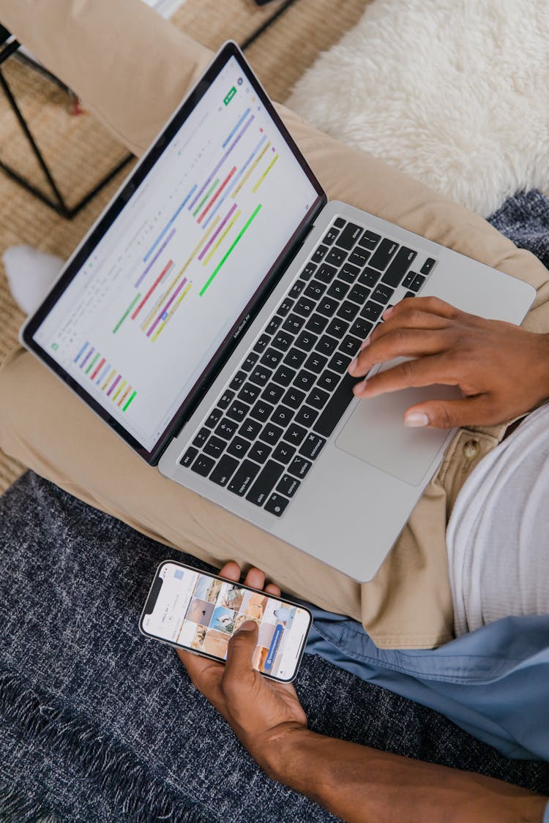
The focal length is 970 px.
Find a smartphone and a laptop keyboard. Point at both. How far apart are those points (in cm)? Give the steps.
Smartphone: pixel (222, 614), depth: about 92.7 cm
Laptop keyboard: pixel (300, 368), depth: about 88.6 cm
Gap across the image: about 24.6 cm
Depth gap = 92.7 - 88.6 = 4.1 cm
Distance = sqrt(gap across the image^2 + depth gap^2) = sqrt(24.6^2 + 4.1^2) = 24.9 cm
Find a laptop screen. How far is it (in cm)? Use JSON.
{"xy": [178, 257], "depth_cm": 80.1}
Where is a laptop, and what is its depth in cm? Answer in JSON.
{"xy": [256, 327], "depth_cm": 89.4}
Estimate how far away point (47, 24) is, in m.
0.968
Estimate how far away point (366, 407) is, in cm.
87.0
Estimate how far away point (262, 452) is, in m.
0.863
